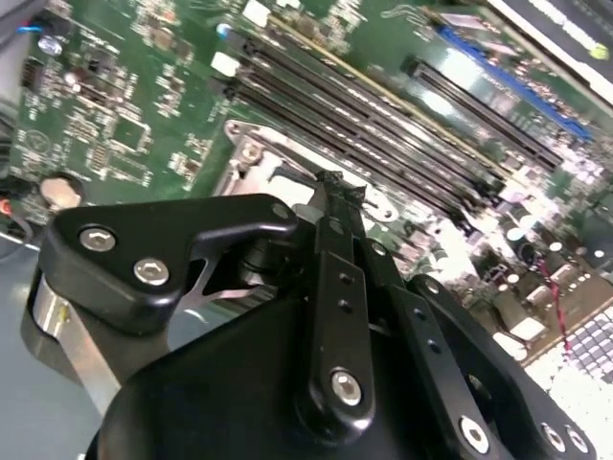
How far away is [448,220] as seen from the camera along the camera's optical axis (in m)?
0.214

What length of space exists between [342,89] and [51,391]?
30.5 cm

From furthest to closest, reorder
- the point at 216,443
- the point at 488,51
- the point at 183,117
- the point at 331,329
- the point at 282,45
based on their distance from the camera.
1. the point at 183,117
2. the point at 282,45
3. the point at 488,51
4. the point at 331,329
5. the point at 216,443

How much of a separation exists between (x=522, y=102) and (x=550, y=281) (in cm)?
10.5

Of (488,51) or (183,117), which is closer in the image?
(488,51)

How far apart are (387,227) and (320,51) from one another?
10.1 cm

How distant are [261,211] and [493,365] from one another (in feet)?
0.235

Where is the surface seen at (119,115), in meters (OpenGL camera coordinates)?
(-0.091, 0.055, -0.185)

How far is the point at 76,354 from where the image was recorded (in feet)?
0.234

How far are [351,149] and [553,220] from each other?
12.5 cm

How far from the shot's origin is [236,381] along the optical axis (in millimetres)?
63

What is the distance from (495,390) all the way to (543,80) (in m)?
0.108

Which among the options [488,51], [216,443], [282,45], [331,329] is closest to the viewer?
[216,443]

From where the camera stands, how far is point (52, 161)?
0.651ft

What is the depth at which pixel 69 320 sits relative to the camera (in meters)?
0.071

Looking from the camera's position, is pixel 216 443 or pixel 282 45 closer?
pixel 216 443

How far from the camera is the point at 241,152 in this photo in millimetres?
189

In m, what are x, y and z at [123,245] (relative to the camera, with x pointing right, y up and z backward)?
(-0.036, -0.003, -0.074)

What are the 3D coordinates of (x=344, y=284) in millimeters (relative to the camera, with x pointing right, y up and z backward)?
(9, -13, -90)

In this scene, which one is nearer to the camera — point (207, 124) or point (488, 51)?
point (488, 51)

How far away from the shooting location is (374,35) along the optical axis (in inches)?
6.50

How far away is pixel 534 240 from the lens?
21.9 cm

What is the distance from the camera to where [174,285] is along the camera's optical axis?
0.237ft
